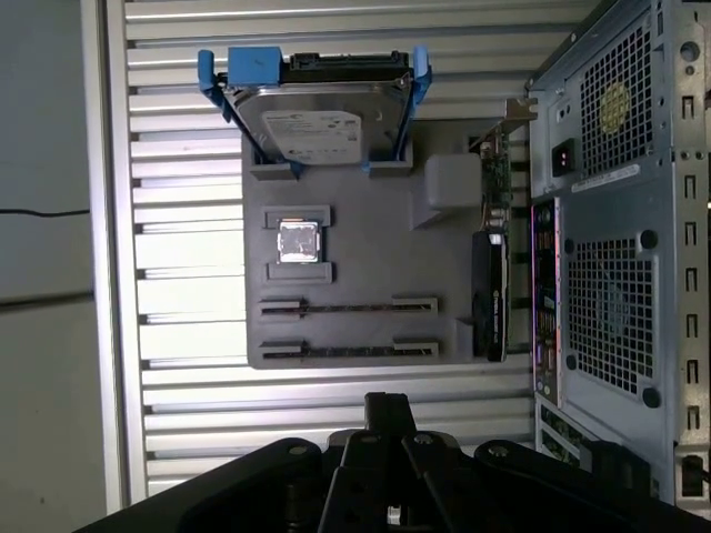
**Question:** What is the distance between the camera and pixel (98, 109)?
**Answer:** It's 37.3 centimeters away.

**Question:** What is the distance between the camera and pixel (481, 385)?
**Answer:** It's 37.9 centimeters away.

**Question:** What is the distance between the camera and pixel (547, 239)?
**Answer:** It's 34.0 centimeters away.

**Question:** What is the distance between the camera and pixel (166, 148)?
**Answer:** It's 37.6 centimeters away.

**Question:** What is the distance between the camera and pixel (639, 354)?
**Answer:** It's 23.7 centimeters away.

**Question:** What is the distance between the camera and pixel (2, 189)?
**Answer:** It's 116.0 centimeters away.

